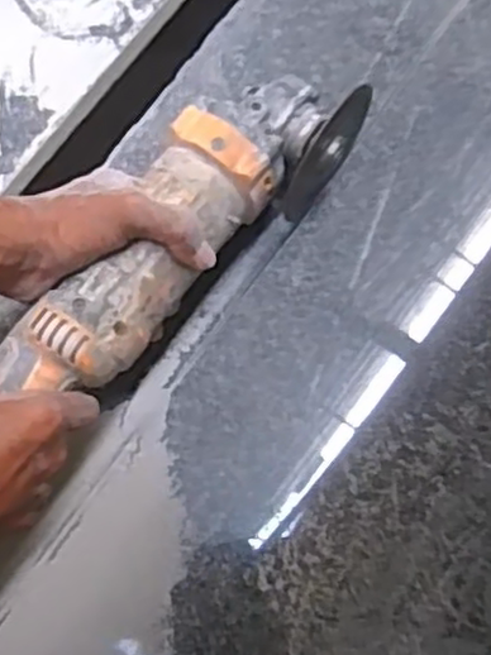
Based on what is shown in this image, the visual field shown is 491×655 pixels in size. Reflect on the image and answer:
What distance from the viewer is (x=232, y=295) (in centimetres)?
58.9

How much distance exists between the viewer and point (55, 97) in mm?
634

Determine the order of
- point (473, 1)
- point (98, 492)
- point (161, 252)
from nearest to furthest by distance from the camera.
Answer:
point (161, 252), point (98, 492), point (473, 1)

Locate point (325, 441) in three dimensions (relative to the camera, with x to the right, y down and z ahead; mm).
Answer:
(54, 77, 558)

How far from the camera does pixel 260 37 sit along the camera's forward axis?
639 mm

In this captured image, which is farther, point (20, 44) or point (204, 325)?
point (20, 44)

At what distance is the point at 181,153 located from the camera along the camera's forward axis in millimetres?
528

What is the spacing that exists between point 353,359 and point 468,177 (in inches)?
6.23

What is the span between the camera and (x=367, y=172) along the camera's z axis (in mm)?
611

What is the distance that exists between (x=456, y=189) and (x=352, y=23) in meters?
0.150

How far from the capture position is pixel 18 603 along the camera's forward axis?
540 millimetres

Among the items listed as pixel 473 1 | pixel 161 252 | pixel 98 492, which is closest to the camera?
pixel 161 252

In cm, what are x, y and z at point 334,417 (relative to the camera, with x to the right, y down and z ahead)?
(6.0, 6.1, 56.2)

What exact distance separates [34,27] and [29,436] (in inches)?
13.50

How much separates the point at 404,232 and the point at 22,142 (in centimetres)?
28.1

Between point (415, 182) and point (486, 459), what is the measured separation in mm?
204

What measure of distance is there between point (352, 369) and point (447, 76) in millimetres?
233

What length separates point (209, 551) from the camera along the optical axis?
0.543 metres

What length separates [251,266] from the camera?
59.3cm

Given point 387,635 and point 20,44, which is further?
point 20,44

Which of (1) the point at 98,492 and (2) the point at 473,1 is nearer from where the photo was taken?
(1) the point at 98,492

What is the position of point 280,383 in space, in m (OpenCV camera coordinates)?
(0.024, 0.039, 0.571)

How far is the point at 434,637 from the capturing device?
20.57 inches
